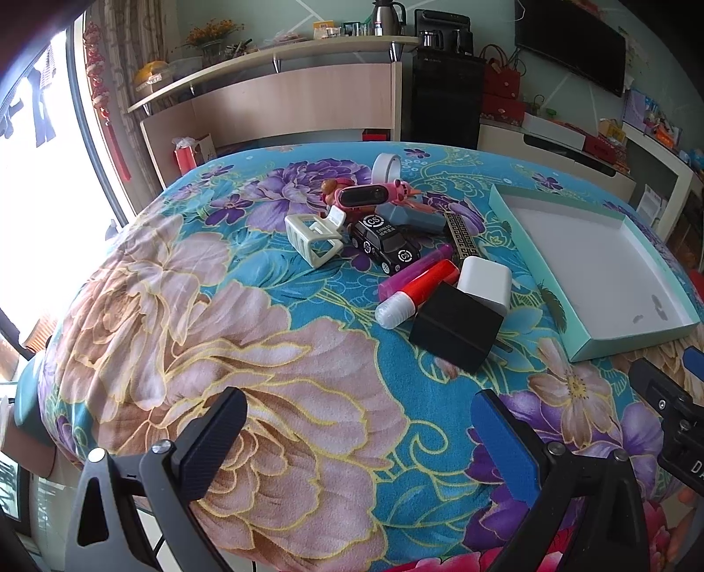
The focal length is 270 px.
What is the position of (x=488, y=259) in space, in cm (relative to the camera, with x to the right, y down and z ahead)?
(12.7, -4.9, 23.7)

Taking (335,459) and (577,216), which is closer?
(335,459)

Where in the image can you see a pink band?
(365, 196)

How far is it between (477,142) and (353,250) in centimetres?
132.0

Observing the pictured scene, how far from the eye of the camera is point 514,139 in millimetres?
1026

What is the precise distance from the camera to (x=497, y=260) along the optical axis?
23.4cm

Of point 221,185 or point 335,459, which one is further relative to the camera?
point 221,185

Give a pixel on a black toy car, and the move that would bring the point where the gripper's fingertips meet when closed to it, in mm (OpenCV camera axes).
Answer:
[385, 242], offset (23, -90, 85)

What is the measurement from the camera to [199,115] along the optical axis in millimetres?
1130

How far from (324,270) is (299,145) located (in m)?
0.395

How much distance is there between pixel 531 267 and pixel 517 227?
45mm

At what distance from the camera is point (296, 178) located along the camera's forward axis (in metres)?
0.357

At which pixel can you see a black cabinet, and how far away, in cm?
[445,101], 95.2 cm

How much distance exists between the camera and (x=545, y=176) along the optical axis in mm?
375

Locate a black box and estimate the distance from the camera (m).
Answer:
[456,328], 0.154 m

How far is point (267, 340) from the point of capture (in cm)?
18.5

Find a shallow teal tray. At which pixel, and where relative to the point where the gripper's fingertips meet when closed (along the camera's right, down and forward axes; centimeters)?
(585,348), offset (16.7, -0.7, 1.3)

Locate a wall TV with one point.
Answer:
[572, 44]

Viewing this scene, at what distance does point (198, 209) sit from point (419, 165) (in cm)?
33.1

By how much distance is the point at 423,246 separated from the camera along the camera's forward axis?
24.9 centimetres

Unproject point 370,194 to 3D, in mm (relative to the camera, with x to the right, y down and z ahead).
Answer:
(11, -98, 214)

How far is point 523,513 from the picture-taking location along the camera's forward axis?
0.328 feet

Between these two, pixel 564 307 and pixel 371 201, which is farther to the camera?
pixel 371 201
